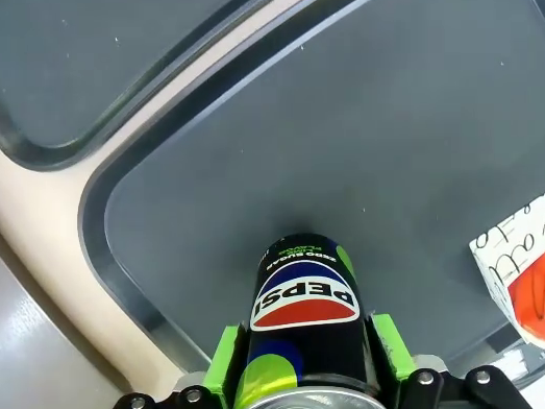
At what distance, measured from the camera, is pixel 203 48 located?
7.60 inches

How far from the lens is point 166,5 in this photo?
7.33 inches

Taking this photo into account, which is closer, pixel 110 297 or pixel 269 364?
pixel 269 364

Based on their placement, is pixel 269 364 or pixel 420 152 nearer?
pixel 269 364

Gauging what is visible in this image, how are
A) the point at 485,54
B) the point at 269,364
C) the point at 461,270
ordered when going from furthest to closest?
the point at 461,270
the point at 485,54
the point at 269,364

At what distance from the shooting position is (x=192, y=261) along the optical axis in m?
0.232

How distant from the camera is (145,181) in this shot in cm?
21.8

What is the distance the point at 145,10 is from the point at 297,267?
163 mm

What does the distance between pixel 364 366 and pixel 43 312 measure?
25.2 cm

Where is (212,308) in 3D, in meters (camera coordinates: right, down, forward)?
(-0.041, 0.069, 0.241)

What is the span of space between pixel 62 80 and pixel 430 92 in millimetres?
218

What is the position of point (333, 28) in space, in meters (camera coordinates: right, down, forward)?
(0.032, -0.095, 0.186)

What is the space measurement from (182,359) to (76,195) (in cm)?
13.7

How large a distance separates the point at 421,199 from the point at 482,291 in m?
0.086

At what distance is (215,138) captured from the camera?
0.208 metres

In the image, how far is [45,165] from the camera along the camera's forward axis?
216 mm

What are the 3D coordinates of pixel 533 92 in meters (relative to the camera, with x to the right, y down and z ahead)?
(0.157, -0.072, 0.184)

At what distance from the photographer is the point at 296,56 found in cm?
19.2

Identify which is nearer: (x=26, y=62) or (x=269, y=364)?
(x=269, y=364)

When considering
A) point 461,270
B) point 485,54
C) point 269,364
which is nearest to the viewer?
point 269,364

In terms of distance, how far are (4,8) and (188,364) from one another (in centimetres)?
28.9

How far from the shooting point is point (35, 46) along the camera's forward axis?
7.67 inches

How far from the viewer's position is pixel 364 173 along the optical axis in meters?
0.209
